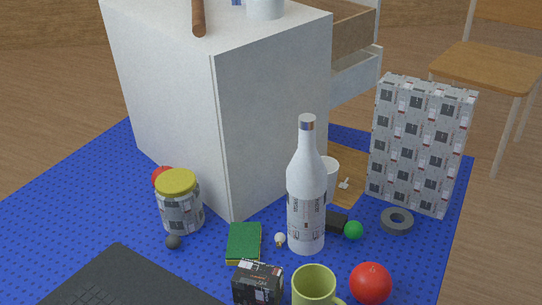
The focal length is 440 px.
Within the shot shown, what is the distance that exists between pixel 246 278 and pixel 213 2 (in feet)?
1.919

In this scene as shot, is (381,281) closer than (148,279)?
Yes

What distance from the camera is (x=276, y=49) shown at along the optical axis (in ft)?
2.706

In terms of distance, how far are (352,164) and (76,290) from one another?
68.0cm

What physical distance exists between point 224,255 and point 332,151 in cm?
43.2

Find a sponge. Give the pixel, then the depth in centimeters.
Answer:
[243,242], 89.1 centimeters

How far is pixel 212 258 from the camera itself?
89.2cm

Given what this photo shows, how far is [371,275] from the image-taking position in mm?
754

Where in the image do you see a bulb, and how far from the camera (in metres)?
[279, 239], 0.900 metres

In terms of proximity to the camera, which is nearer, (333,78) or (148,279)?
(148,279)

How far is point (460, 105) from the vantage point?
795mm

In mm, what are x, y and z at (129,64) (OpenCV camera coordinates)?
(-317, -197, 1013)

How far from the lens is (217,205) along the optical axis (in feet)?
3.197

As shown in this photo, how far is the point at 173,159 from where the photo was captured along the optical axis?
1059mm

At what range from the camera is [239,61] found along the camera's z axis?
2.550 feet

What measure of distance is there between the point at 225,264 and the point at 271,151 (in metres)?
0.251

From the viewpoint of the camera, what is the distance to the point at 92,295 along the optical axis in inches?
32.24

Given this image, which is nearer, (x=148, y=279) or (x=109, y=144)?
(x=148, y=279)

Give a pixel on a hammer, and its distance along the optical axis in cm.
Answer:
[196,0], 90.0 cm

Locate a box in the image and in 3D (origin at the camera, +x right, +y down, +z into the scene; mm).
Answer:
(257, 286), at (-22, 227, 747)

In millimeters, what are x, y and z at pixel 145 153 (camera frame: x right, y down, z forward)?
(-332, 2, 1191)
